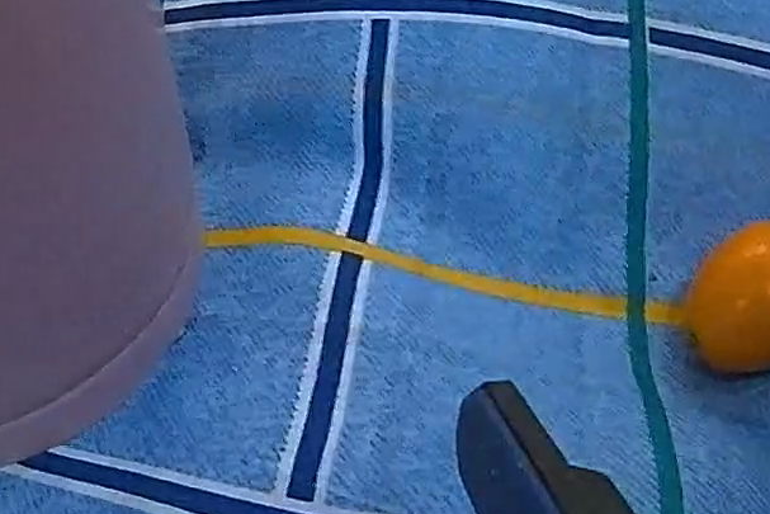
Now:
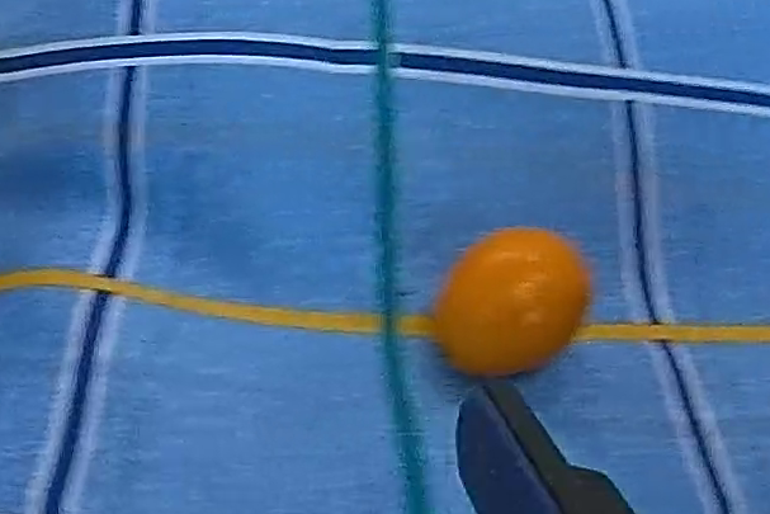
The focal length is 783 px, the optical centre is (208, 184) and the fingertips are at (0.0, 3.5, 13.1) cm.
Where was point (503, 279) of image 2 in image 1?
[759, 273]
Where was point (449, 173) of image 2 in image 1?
[696, 157]
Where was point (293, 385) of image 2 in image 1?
[546, 367]
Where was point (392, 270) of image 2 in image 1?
[643, 254]
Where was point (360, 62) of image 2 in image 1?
[614, 35]
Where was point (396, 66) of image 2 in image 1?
[649, 42]
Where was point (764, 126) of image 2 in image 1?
out of view
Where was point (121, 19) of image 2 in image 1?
out of view
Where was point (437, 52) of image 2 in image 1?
[687, 31]
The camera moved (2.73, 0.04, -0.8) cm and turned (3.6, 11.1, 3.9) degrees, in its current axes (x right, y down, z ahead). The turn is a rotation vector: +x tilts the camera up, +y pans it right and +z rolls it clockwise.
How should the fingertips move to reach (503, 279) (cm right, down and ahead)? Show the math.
Same point in image 1: (759, 273)
Lens distortion: too large to triangulate
Depth by eye ≈ 17.1 cm
Right of the camera ≈ 6.8 cm
Down from the camera ≈ 2.2 cm
From the fingertips = (right, down, depth) - fingertips = (6.8, 2.2, 17.1) - (0.0, 3.5, 13.1) = (6.8, -1.3, 4.0) cm
Between the fingers? no
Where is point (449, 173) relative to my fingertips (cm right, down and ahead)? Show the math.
Same point in image 1: (696, 157)
Lens distortion: too large to triangulate
Depth by eye ≈ 21.3 cm
Right of the camera ≈ 6.8 cm
Down from the camera ≈ -0.3 cm
From the fingertips = (right, down, depth) - fingertips = (6.8, -0.3, 21.3) - (0.0, 3.5, 13.1) = (6.8, -3.8, 8.2) cm
Between the fingers? no
